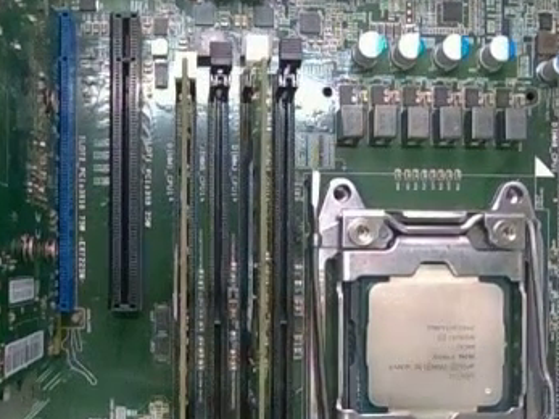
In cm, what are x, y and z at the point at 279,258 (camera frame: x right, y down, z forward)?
(0.0, 1.6, 20.2)

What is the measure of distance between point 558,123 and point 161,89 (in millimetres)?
128

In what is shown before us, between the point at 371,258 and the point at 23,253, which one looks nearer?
the point at 23,253

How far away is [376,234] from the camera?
20.2 cm

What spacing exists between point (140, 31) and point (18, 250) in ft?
0.291

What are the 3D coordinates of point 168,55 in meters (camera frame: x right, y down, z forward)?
(-0.035, -0.048, 0.204)

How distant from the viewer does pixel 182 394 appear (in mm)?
188

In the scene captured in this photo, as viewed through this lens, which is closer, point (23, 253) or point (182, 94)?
point (23, 253)

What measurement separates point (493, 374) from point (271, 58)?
0.396 ft

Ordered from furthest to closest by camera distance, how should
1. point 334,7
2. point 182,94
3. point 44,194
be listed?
point 334,7 → point 182,94 → point 44,194

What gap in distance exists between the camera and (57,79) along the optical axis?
0.612 feet

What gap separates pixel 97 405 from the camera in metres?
0.191

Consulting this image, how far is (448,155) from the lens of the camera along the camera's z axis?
212 millimetres

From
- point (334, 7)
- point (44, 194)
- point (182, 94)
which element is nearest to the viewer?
point (44, 194)

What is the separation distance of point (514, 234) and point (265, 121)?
0.085 meters

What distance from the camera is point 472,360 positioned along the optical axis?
200 millimetres

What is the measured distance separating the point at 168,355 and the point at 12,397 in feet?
0.186

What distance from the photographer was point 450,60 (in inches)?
8.21

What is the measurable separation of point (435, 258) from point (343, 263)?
0.094ft

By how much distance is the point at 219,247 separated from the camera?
0.653 ft

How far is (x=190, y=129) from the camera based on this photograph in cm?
19.9

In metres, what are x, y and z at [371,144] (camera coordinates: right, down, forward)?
(0.029, -0.020, 0.208)

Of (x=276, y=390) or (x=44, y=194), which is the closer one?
(x=44, y=194)
